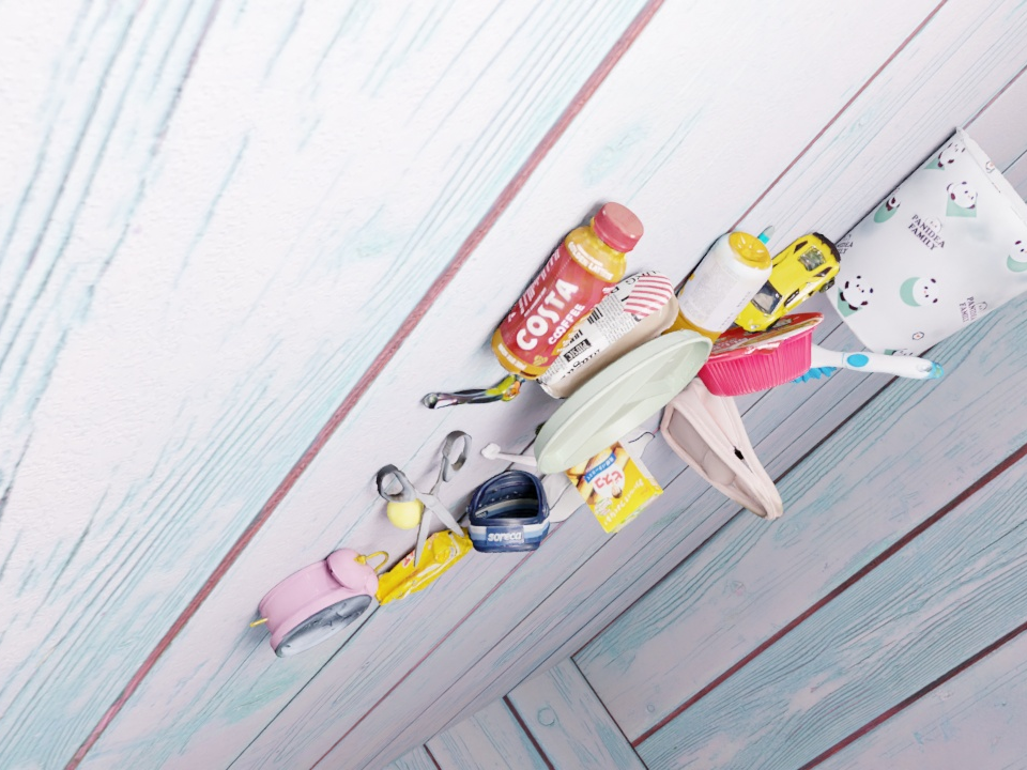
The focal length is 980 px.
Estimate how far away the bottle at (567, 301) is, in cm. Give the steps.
Edge pixels: (631, 210), (503, 367)
True size across the view ≈ 17.1 cm
Size in the image = √((631 − 503)² + (367 − 210)²) = 203 px
Distance = focal length × true size ÷ size in the image = 980 × 17.1 ÷ 203 = 82.6 cm
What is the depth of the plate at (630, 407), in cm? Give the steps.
Edge pixels: (535, 464), (708, 339)
True size across the view ≈ 22.7 cm
Size in the image = √((708 − 535)² + (464 − 339)²) = 213 px
Distance = focal length × true size ÷ size in the image = 980 × 22.7 ÷ 213 = 104.4 cm
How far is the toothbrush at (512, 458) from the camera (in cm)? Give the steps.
Edge pixels: (480, 450), (536, 461)
True size across the view ≈ 6.9 cm
Size in the image = √((536 − 480)² + (461 − 450)²) = 57 px
Distance = focal length × true size ÷ size in the image = 980 × 6.9 ÷ 57 = 118.6 cm
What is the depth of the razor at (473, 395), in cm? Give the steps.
Edge pixels: (422, 404), (525, 380)
True size across the view ≈ 10.2 cm
Size in the image = √((525 − 422)² + (404 − 380)²) = 106 px
Distance = focal length × true size ÷ size in the image = 980 × 10.2 ÷ 106 = 94.3 cm
